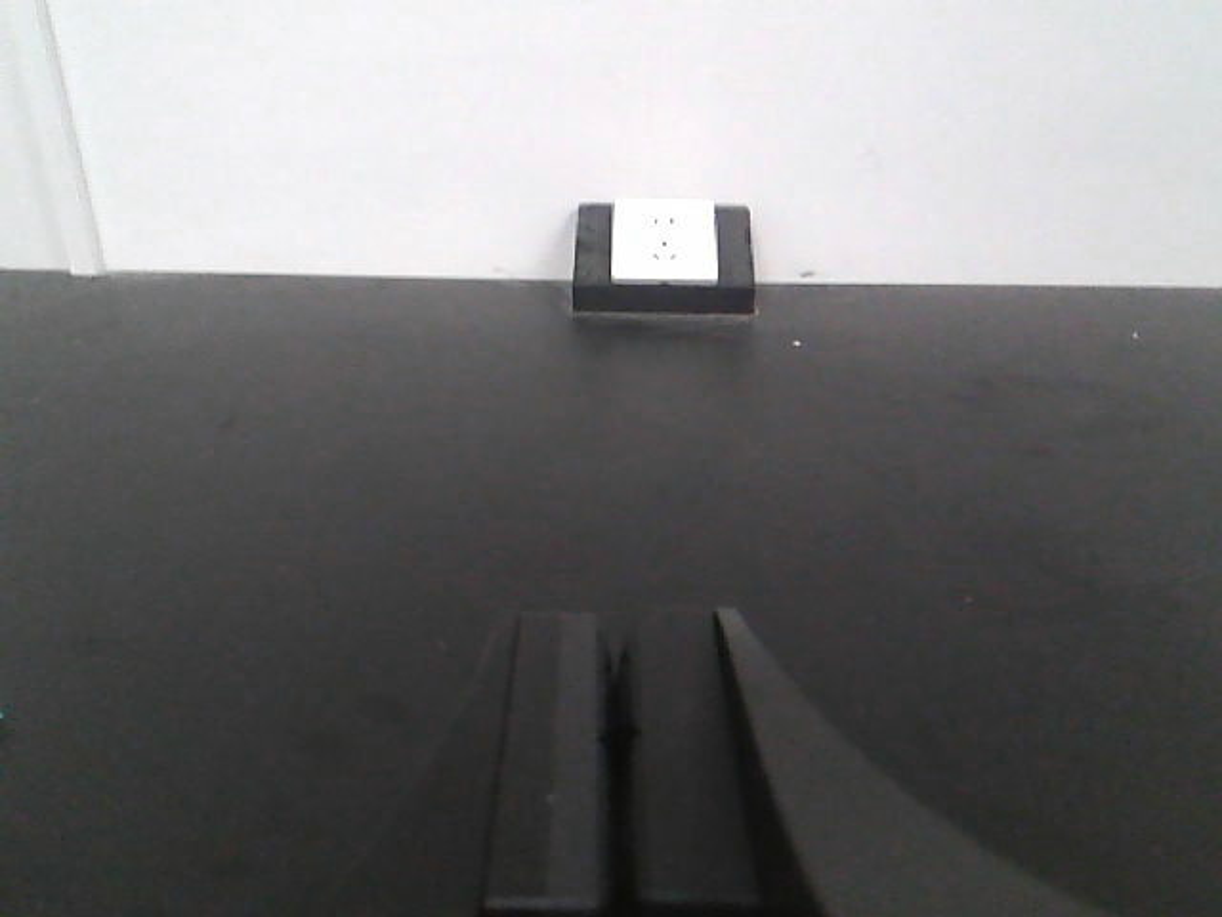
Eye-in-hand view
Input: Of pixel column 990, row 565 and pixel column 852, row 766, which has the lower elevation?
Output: pixel column 990, row 565
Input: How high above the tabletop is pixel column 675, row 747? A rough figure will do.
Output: 181mm
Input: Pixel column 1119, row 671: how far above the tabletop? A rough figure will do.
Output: 0mm
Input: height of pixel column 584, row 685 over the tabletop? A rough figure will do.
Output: 182mm
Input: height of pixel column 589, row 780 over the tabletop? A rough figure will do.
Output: 184mm
